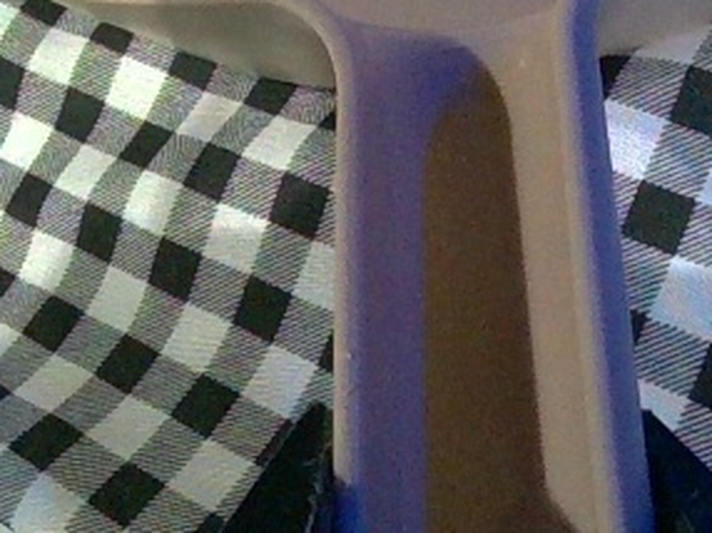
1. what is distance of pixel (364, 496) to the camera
8.9 cm
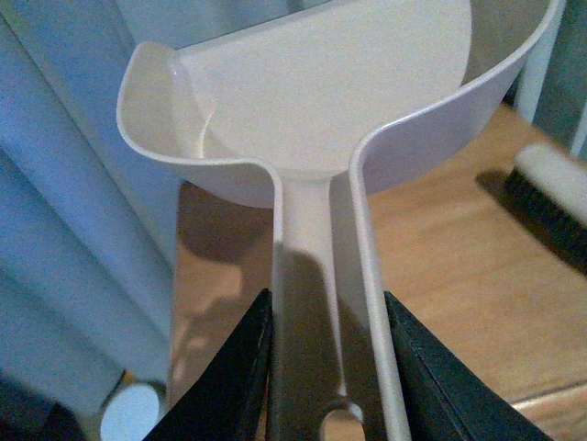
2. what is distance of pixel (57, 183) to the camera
42.9 cm
